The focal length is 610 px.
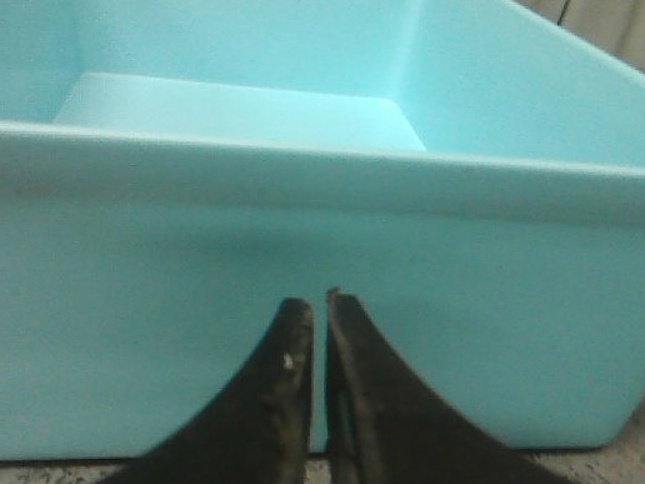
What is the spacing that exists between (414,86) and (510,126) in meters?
0.132

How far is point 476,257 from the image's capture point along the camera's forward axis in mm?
151

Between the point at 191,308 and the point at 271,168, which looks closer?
the point at 271,168

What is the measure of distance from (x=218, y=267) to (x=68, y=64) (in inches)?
10.44

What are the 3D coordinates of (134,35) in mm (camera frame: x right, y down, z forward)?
(-120, -131, 385)

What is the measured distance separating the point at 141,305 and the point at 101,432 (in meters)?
0.049

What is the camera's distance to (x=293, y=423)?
7.2 centimetres

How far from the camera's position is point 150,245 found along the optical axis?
13.7 cm

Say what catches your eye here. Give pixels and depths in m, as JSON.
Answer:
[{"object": "box", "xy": [294, 247], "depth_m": 0.143}]

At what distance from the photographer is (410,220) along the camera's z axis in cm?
14.2

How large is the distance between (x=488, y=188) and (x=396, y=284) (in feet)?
0.109

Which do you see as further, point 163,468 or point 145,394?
point 145,394

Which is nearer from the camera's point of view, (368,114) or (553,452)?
(553,452)

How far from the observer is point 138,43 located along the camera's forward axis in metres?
0.389

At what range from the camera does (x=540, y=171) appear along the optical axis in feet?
0.452

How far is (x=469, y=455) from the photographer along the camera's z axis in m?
0.064

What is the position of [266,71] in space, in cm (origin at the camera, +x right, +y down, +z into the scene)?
(-3.8, -11.5, 41.0)

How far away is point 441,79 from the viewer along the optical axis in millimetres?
361
